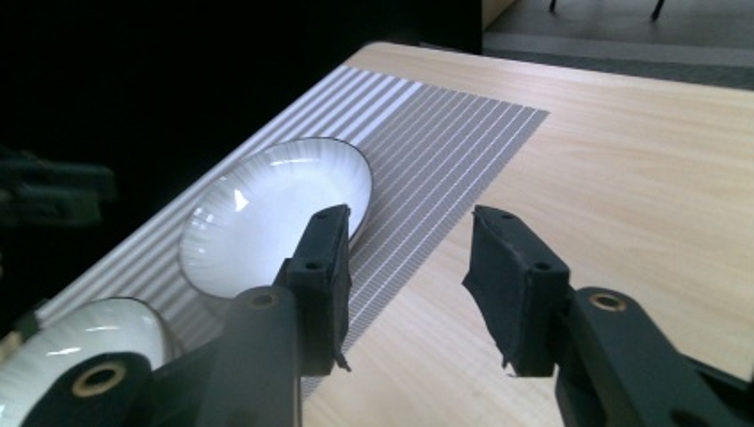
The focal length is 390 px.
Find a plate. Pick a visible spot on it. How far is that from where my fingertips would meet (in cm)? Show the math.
Where the fingertips would meet: at (406, 234), depth ≈ 11.2 cm
Plate: at (306, 175), depth ≈ 39.6 cm
Forward = object depth - fingertip depth = 39.6 - 11.2 = 28.4 cm
Right of the fingertips ≈ -8.0 cm
Down from the fingertips ≈ -4.4 cm
Straight-line distance = sqrt(forward^2 + right^2 + down^2) = sqrt(28.4^2 + (-8.0)^2 + (-4.4)^2) = 29.8 cm
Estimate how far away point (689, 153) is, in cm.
27.9
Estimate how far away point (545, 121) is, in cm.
34.5
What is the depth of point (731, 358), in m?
0.195
